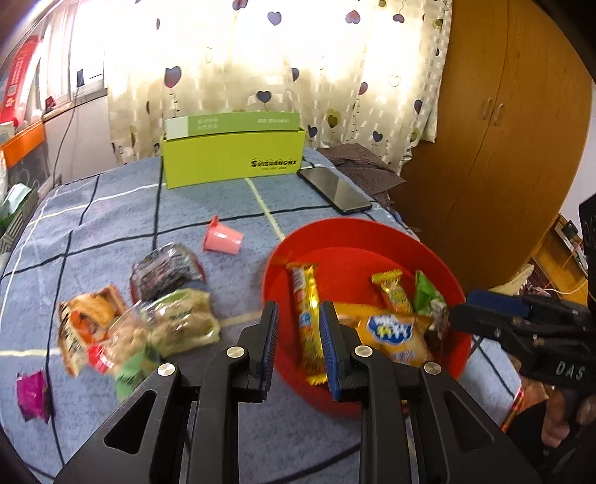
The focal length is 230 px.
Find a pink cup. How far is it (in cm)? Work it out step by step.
Pixel: (224, 240)
Endpoints: (205, 232), (242, 240)
Span in pixels = √((242 - 205)² + (240 - 232)²) = 38 px
True span ≈ 4.4 cm
Depth = focal length × true span / span in pixels = 230 × 4.4 / 38 = 26.6 cm
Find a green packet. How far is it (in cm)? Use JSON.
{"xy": [428, 298], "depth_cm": 20.3}
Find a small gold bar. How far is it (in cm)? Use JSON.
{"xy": [391, 294], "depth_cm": 22.7}
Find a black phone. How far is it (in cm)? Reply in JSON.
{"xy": [335, 188], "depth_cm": 41.9}
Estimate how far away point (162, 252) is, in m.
0.228
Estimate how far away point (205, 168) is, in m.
0.370
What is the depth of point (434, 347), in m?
0.184
